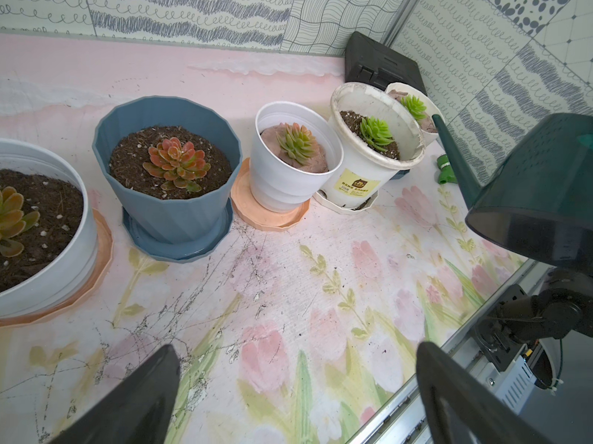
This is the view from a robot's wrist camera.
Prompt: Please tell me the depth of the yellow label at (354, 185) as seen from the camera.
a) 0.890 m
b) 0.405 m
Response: b) 0.405 m

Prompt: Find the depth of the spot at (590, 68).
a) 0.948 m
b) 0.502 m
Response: b) 0.502 m

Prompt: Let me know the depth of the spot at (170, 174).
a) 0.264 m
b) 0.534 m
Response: a) 0.264 m

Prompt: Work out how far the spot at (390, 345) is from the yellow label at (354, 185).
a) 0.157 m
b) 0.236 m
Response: b) 0.236 m

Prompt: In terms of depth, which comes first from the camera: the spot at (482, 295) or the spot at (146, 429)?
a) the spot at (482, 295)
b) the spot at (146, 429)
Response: b) the spot at (146, 429)

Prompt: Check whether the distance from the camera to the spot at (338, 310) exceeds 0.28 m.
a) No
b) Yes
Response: b) Yes

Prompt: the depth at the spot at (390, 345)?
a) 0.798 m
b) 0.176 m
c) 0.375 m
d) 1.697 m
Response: c) 0.375 m

